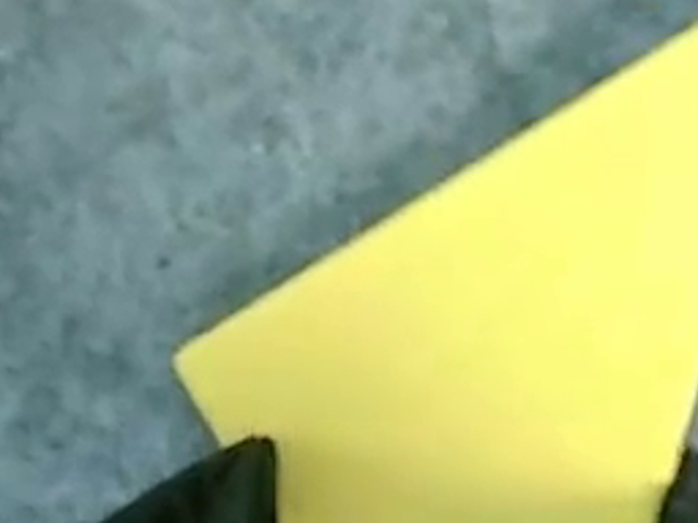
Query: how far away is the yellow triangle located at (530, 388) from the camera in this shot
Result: 4.6 in
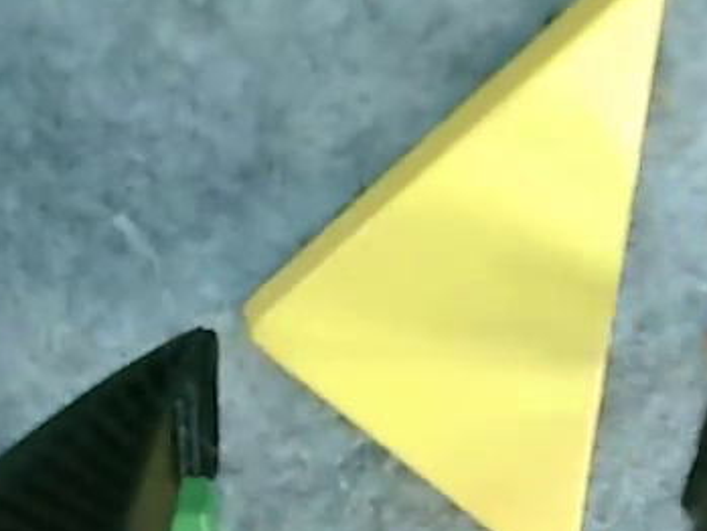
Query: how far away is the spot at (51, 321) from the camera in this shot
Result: 5.3 in
